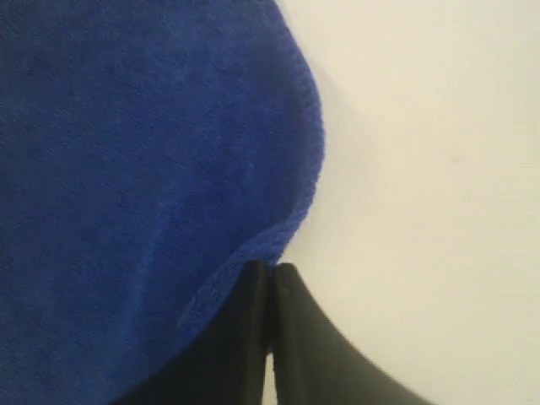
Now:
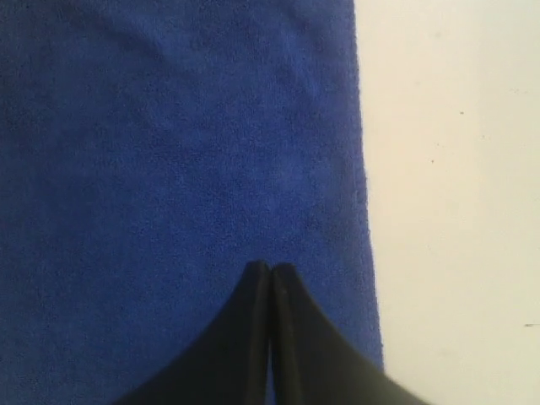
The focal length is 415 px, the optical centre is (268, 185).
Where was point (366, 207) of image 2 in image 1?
[285, 26]
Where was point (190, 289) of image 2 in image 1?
[138, 203]
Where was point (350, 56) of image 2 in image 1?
out of view
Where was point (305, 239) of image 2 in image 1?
[233, 94]
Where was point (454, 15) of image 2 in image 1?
out of view
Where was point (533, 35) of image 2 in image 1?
out of view
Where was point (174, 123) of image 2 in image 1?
[42, 34]
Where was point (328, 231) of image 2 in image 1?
[255, 74]
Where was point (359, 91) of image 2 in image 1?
out of view
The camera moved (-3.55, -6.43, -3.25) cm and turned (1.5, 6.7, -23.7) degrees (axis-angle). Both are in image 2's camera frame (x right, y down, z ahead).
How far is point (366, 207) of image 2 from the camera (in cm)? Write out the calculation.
In image 1: (285, 26)
Lens distortion: small
Corrected for the turn = (285, 26) rotated by (-1.5, -6.7, 23.7) degrees = (297, 49)
Parallax in y = 49 - 207 = -158 px
Pixels from centre = 49 - 185 = -136 px
Depth = (focal length * move down - pixels from centre * move ahead) / parallax = (415 * (-6.43) - (-136) * (-3.25)) / (-158) = (-2668.45 - 442) / (-158) = -3110.45 / (-158) = 19.7 cm
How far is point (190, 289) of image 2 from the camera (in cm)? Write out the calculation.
In image 1: (138, 203)
Lens distortion: small
Corrected for the turn = (138, 203) rotated by (-1.5, -6.7, 23.7) degrees = (86, 148)
Parallax in y = 148 - 289 = -141 px
Pixels from centre = 148 - 185 = -37 px
Depth = (focal length * move down - pixels from centre * move ahead) / parallax = (415 * (-6.43) - (-37) * (-3.25)) / (-141) = (-2668.45 - 120.25) / (-141) = -2788.7 / (-141) = 19.8 cm
